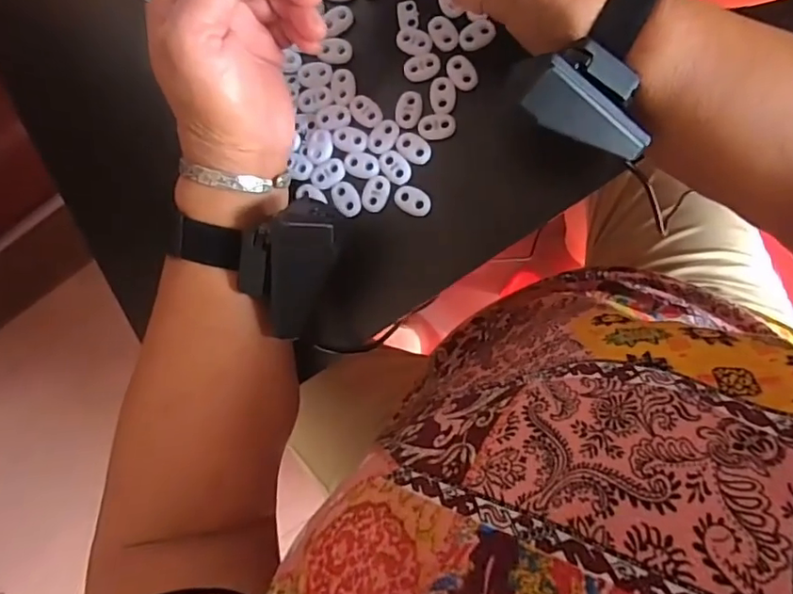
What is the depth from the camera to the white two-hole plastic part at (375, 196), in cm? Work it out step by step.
Edges: (376, 175), (375, 212)
Physical span across the line of sight ≈ 2.3 cm
Apparent span = √((376 - 375)² + (212 - 175)²) = 37 px
Focal length ≈ 540 px
Depth = focal length × physical span / apparent span = 540 × 2.3 / 37 = 33.6 cm
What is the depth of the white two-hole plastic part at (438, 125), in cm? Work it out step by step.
Edges: (417, 126), (455, 126)
Physical span across the line of sight ≈ 2.3 cm
Apparent span = 455 - 417 = 38 px
Depth = focal length × physical span / apparent span = 540 × 2.3 / 38 = 32.7 cm
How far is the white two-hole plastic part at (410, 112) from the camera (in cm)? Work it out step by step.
Edges: (409, 91), (409, 129)
Physical span across the line of sight ≈ 2.3 cm
Apparent span = 129 - 91 = 38 px
Depth = focal length × physical span / apparent span = 540 × 2.3 / 38 = 32.7 cm
